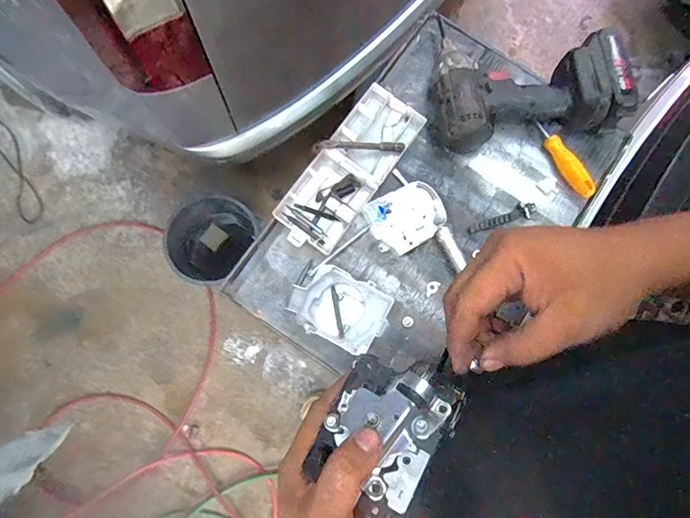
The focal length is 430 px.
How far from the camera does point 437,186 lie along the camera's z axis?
21.90 inches

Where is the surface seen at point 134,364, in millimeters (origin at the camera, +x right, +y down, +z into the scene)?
(-649, 325, 1334)

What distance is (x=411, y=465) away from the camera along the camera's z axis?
0.932ft

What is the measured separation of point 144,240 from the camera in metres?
1.412

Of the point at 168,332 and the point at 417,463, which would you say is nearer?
the point at 417,463

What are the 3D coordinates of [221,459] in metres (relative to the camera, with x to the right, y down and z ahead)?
(-0.368, 0.599, 1.289)

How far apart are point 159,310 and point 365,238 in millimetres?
1044

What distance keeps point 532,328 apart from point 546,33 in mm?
1658

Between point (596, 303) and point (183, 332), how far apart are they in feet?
4.248

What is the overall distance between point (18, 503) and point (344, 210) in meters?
1.387

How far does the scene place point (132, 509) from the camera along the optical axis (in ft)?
4.096

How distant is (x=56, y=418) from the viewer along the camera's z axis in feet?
4.323

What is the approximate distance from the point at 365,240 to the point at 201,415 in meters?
1.029

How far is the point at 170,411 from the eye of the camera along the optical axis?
51.80 inches

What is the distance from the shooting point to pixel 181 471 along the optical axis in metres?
1.276

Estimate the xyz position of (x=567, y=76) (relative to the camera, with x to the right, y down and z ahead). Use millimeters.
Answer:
(269, -221, 518)

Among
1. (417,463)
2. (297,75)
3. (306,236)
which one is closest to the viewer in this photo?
(417,463)

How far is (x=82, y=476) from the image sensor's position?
1.274 meters

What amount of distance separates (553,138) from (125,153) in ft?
4.463

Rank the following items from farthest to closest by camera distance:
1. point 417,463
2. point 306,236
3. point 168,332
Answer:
point 168,332 > point 306,236 > point 417,463

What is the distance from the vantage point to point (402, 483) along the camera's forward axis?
0.917 feet

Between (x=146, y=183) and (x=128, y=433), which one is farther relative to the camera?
(x=146, y=183)

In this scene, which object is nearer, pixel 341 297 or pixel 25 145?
pixel 341 297
